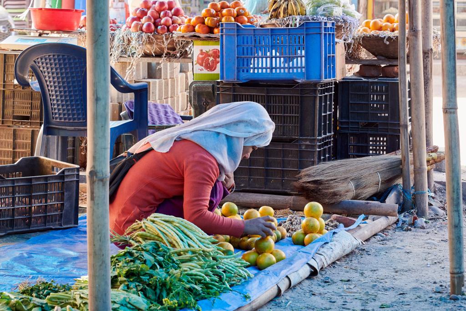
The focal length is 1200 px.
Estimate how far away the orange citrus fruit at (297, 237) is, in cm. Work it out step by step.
Endpoints: (301, 229), (301, 245)
Actual size ≈ 11.5 cm
Size in pixels = 245 − 229 = 16 px
Depth = focal length × actual size ÷ size in pixels = 1200 × 11.5 ÷ 16 = 862.5 cm
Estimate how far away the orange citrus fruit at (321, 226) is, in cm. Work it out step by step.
Endpoints: (322, 218), (321, 233)
Actual size ≈ 11.1 cm
Size in pixels = √((322 − 321)² + (233 − 218)²) = 15 px
Depth = focal length × actual size ÷ size in pixels = 1200 × 11.1 ÷ 15 = 888.0 cm
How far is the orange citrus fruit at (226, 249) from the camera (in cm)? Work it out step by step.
Endpoints: (222, 241), (232, 254)
Actual size ≈ 9.9 cm
Size in pixels = √((232 − 222)² + (254 − 241)²) = 16 px
Depth = focal length × actual size ÷ size in pixels = 1200 × 9.9 ÷ 16 = 742.5 cm
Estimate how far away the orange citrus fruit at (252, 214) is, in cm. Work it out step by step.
Endpoints: (243, 216), (259, 213)
Actual size ≈ 11.7 cm
Size in pixels = √((259 − 243)² + (216 − 213)²) = 16 px
Depth = focal length × actual size ÷ size in pixels = 1200 × 11.7 ÷ 16 = 877.5 cm
